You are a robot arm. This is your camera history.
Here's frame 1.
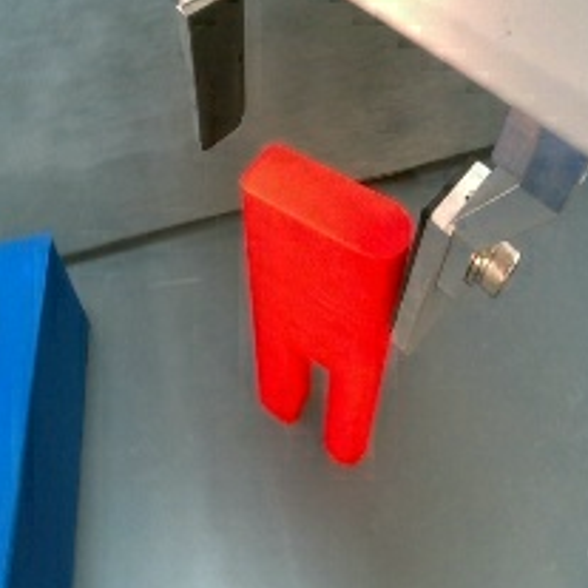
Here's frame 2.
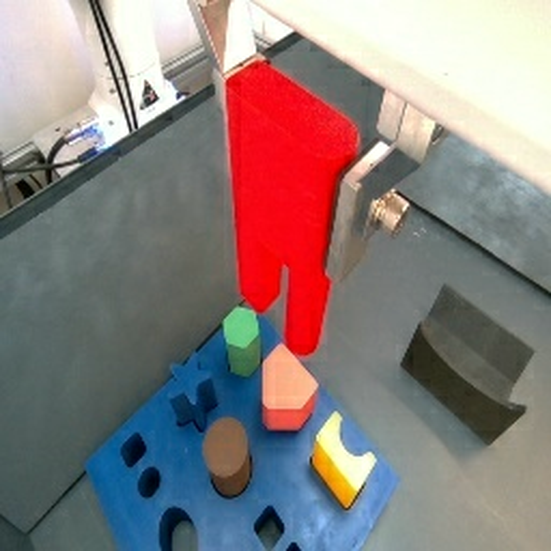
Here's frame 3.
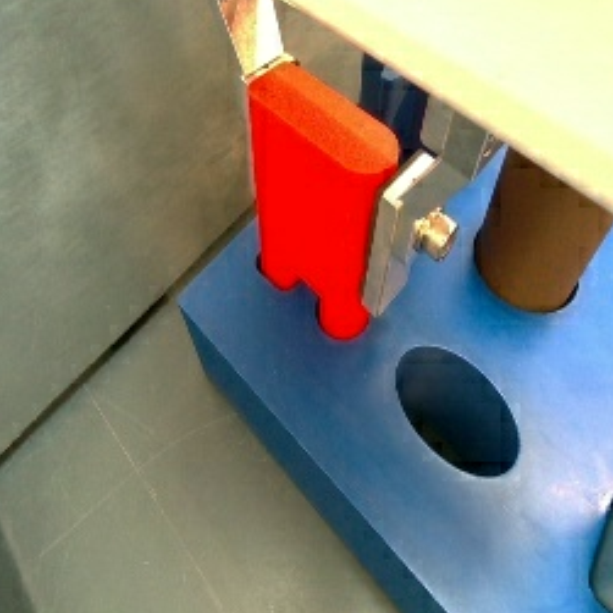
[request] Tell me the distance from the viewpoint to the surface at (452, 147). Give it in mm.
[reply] 100
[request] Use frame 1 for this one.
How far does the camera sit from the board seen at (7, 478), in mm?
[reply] 143
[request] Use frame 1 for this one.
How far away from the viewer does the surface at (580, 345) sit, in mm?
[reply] 229
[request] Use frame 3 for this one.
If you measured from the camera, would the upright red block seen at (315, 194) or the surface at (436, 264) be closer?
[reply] upright red block seen at (315, 194)
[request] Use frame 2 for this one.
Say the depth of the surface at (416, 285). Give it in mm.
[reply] 513
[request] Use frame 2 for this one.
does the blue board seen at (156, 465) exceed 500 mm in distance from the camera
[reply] no
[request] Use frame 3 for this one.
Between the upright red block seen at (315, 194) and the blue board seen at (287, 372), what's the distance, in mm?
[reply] 58
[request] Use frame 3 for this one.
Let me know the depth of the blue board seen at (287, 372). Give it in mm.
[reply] 155
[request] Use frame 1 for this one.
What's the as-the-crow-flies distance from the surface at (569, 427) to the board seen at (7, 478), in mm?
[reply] 230
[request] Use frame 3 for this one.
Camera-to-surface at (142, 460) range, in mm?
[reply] 184
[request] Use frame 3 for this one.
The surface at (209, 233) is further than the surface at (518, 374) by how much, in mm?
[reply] 89
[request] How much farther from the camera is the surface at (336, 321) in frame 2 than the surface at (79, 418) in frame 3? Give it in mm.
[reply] 288
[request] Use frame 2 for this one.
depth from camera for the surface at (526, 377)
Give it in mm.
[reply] 438
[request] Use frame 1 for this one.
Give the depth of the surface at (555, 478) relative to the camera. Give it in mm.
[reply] 194
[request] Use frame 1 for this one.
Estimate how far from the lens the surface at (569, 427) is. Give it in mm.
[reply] 206
